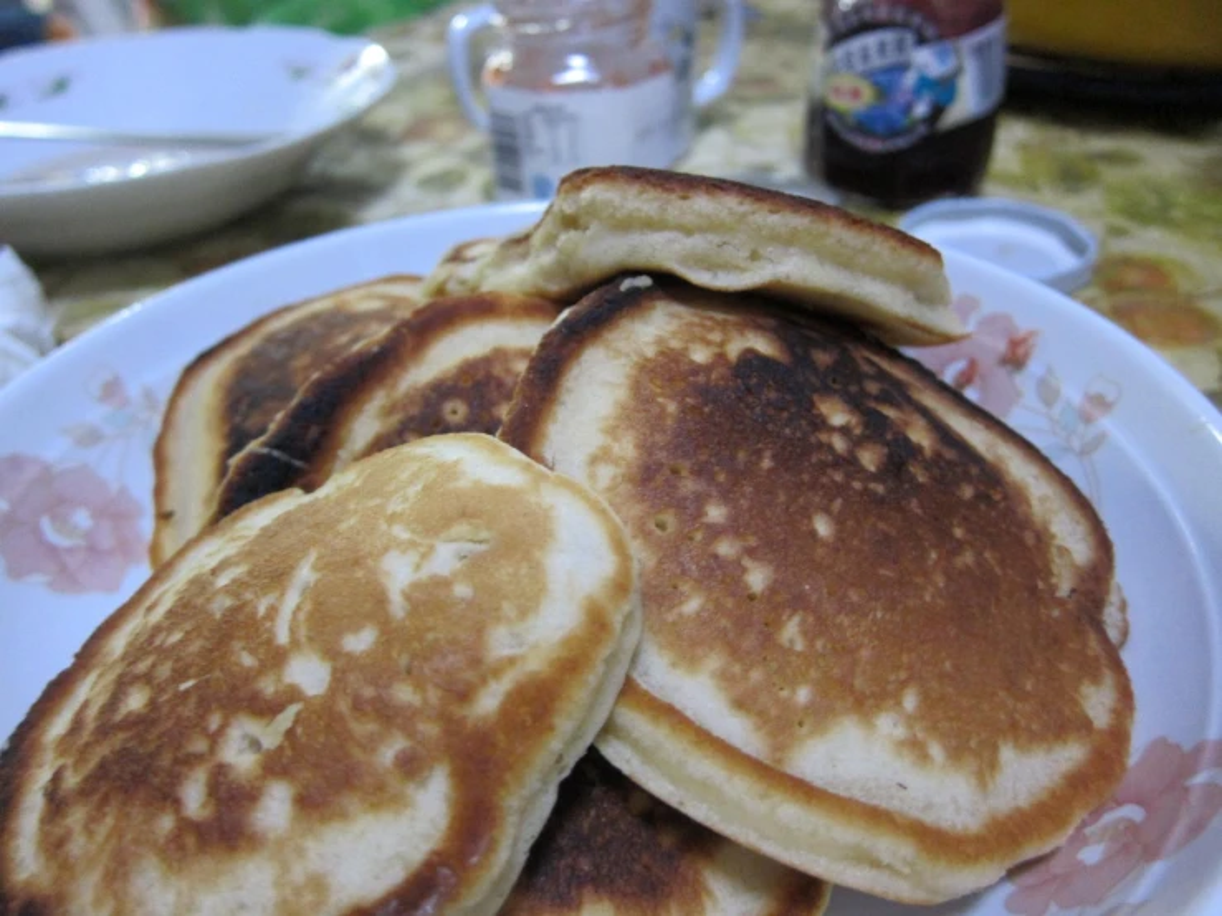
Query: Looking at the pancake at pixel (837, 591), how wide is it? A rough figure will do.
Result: The pancake at pixel (837, 591): about 87 mm.
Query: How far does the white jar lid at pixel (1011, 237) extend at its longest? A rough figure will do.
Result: Looks like 57 mm.
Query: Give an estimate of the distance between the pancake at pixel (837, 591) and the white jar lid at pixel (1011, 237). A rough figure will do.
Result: Approximately 190 mm.
